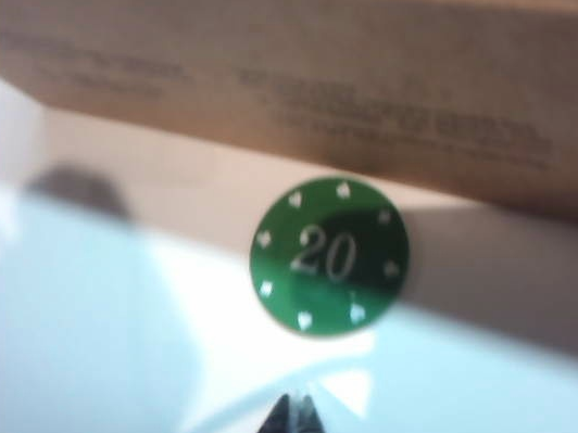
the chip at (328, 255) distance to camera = 11.5cm
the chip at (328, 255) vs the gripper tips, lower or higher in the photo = Higher
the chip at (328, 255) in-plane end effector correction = Right: 0.5cm, up: 1.1cm
